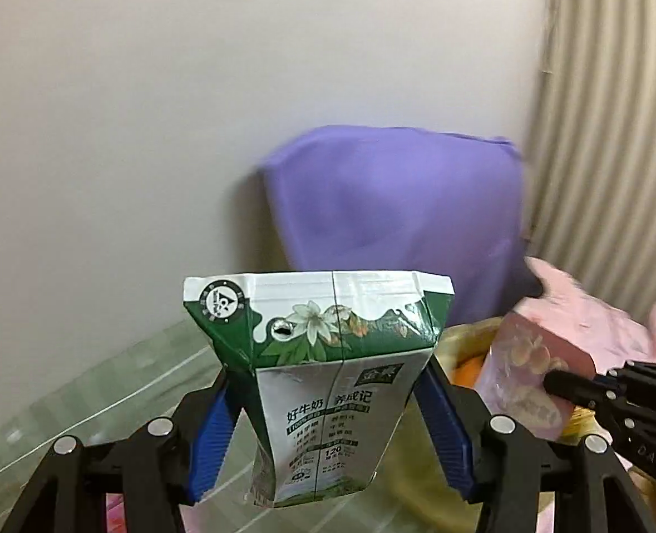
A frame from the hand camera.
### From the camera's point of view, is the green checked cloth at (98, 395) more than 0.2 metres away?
Yes

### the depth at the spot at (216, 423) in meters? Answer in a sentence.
The spot at (216, 423) lies at roughly 0.083 metres from the camera.

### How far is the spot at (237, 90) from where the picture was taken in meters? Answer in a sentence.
From where the picture was taken, the spot at (237, 90) is about 0.310 metres away.

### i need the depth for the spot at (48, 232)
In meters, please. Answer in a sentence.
The depth of the spot at (48, 232) is 0.219 metres.

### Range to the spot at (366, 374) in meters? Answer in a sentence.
From the viewpoint of this photo, the spot at (366, 374) is 0.094 metres away.

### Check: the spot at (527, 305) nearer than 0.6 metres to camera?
No

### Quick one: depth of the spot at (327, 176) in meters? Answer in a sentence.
The z-distance from the camera to the spot at (327, 176) is 0.391 metres.

